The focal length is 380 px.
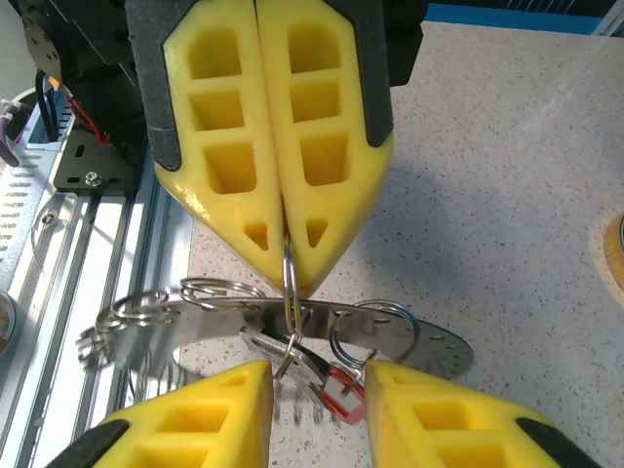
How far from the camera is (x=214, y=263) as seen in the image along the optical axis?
32.4cm

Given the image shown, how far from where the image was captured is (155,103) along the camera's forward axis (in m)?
0.078

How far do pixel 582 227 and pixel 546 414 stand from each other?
0.209 m

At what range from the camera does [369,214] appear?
0.087 meters

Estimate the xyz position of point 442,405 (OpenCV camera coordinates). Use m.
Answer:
(0.024, 0.031, 0.071)

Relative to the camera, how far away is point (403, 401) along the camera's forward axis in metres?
0.069

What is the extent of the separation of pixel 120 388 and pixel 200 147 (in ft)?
0.836

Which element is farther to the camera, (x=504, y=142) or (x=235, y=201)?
(x=504, y=142)

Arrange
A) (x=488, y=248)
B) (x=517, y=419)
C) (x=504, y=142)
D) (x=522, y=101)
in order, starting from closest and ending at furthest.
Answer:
(x=517, y=419), (x=488, y=248), (x=504, y=142), (x=522, y=101)

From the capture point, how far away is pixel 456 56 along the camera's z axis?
0.538 metres

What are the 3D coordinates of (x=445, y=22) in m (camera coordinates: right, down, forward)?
(0.203, -0.332, 0.583)

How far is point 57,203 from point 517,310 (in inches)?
16.51

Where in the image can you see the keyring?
[419, 341]

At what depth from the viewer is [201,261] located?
12.72 inches

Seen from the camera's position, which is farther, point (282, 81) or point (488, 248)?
point (488, 248)

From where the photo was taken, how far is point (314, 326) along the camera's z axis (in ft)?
0.337

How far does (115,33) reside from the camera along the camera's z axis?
0.335 ft

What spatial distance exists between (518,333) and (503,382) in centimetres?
4.8
